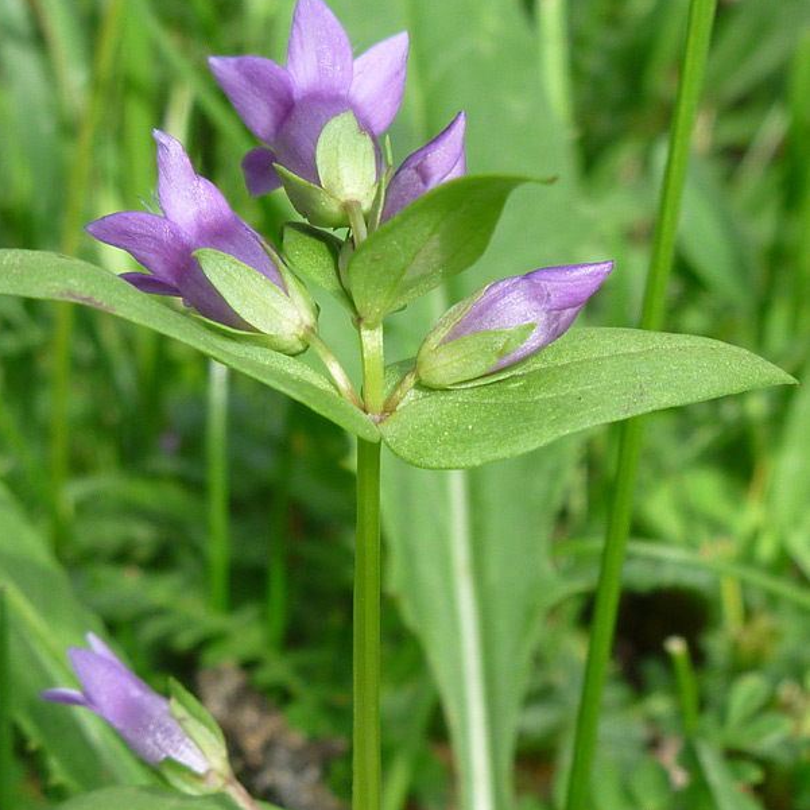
**At what distance from the camera does the upright stem near 364,694 appear?
A: 12.5 cm
B: 7.1 cm**
A

**Judging from the image, how far is the flower cluster near 326,192 from the upright stem near 364,694?
A: 2.4 cm
B: 5.9 cm
C: 3.8 cm**
C

